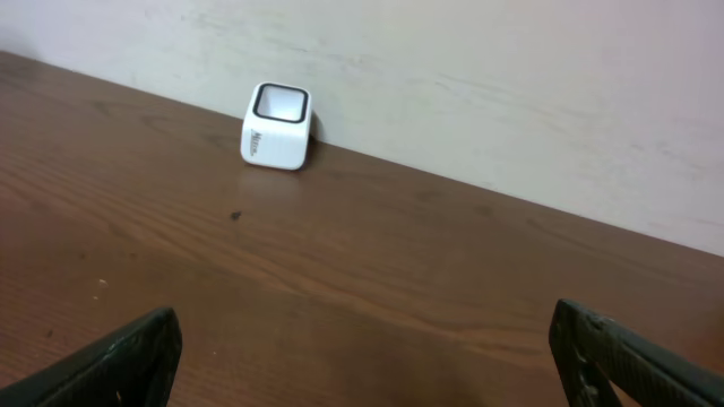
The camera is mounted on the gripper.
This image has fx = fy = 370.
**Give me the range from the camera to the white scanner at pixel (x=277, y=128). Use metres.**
About 0.490 m.

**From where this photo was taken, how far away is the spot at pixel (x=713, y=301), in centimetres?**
Its depth is about 46.0 cm.

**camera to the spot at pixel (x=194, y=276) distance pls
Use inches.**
Roughly 12.6 in from the viewpoint.

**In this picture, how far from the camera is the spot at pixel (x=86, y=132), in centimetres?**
I'd estimate 49.2 cm.

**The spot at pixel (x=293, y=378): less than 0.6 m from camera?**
yes

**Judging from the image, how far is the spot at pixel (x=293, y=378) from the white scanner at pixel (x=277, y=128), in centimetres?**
I get 32.6 cm.

